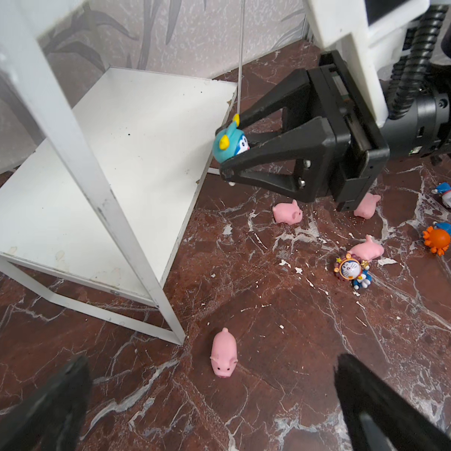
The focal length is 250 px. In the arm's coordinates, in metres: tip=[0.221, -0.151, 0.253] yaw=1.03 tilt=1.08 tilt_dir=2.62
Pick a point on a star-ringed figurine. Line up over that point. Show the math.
Star-ringed figurine: pixel (352, 269)
Going straight down, the gripper lands at: (220, 401)
Error right in the picture ≈ 0.188 m
Error up in the picture ≈ 0.139 m
Picture right, in the arm's axes = (cos(yaw), sin(yaw)) = (cos(1.03), sin(1.03)) = (0.515, 0.857)
Picture up, in the arm's axes = (-sin(yaw), cos(yaw)) = (-0.857, 0.515)
Move = error right × picture right + error up × picture up = 0.188 × (0.515, 0.857) + 0.139 × (-0.857, 0.515) = (-0.022, 0.233) m
Goal = tip + move = (0.221, -0.151) + (-0.022, 0.233) = (0.199, 0.082) m
Length of the move = √((-0.022)² + 0.233²) = 0.234 m
Lined up before moving (within 0.02 m)? 0.234 ≥ 0.02, so no
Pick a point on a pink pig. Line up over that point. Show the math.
Pink pig: pixel (223, 353)
Going straight down, the gripper lands at: (220, 401)
Error right in the picture ≈ 0.005 m
Error up in the picture ≈ 0.043 m
Picture right, in the arm's axes = (cos(yaw), sin(yaw)) = (cos(1.03), sin(1.03)) = (0.515, 0.857)
Picture up, in the arm's axes = (-sin(yaw), cos(yaw)) = (-0.857, 0.515)
Move = error right × picture right + error up × picture up = 0.005 × (0.515, 0.857) + 0.043 × (-0.857, 0.515) = (-0.034, 0.026) m
Goal = tip + move = (0.221, -0.151) + (-0.034, 0.026) = (0.187, -0.125) m
Length of the move = √((-0.034)² + 0.026²) = 0.043 m
Lined up before moving (within 0.02 m)? 0.043 ≥ 0.02, so no
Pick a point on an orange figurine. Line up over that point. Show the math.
Orange figurine: pixel (437, 239)
Going straight down, the gripper lands at: (220, 401)
Error right in the picture ≈ 0.326 m
Error up in the picture ≈ 0.181 m
Picture right, in the arm's axes = (cos(yaw), sin(yaw)) = (cos(1.03), sin(1.03)) = (0.515, 0.857)
Picture up, in the arm's axes = (-sin(yaw), cos(yaw)) = (-0.857, 0.515)
Move = error right × picture right + error up × picture up = 0.326 × (0.515, 0.857) + 0.181 × (-0.857, 0.515) = (0.013, 0.373) m
Goal = tip + move = (0.221, -0.151) + (0.013, 0.373) = (0.234, 0.222) m
Length of the move = √(0.013² + 0.373²) = 0.373 m
Lined up before moving (within 0.02 m)? 0.373 ≥ 0.02, so no
